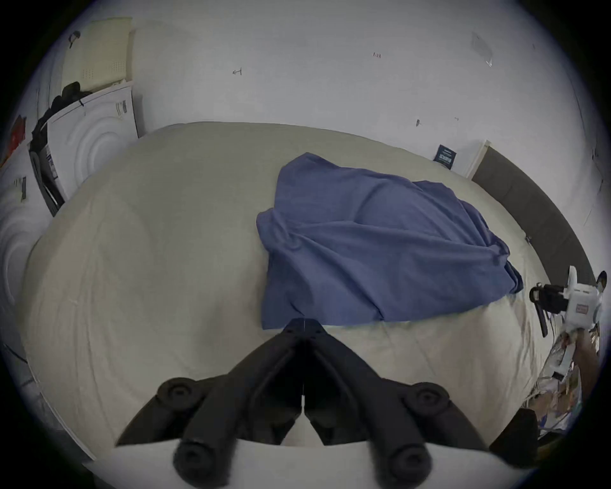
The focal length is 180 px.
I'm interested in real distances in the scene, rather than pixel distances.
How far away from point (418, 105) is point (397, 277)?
3.425 feet

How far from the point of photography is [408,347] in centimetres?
15.9

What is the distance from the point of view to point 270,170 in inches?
13.92

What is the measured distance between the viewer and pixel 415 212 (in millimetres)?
316

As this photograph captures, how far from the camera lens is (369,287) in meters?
0.193

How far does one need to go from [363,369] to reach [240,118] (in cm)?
103.7

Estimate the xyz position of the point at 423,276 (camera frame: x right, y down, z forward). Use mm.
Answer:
(164, 43, 215)

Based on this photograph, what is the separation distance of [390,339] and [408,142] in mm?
1092

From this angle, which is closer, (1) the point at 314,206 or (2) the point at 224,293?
(2) the point at 224,293

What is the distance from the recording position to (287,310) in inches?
6.43

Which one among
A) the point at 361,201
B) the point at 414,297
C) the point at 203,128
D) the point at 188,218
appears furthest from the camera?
the point at 203,128

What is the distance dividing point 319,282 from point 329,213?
129mm

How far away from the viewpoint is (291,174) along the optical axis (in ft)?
1.089

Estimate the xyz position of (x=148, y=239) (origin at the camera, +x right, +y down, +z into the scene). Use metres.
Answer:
(-0.226, -0.008, 0.195)

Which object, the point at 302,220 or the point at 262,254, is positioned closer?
the point at 262,254

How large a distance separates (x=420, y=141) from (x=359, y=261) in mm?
1068

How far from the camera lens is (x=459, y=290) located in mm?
203

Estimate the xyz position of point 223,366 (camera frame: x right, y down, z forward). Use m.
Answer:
(-0.072, 0.106, 0.125)

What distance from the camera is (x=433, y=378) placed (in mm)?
132

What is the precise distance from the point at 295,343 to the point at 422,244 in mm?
248

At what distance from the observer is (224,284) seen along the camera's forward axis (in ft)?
0.583

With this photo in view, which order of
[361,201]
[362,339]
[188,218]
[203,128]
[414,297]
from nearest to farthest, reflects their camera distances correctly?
[362,339]
[414,297]
[188,218]
[361,201]
[203,128]

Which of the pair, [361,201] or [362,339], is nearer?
[362,339]
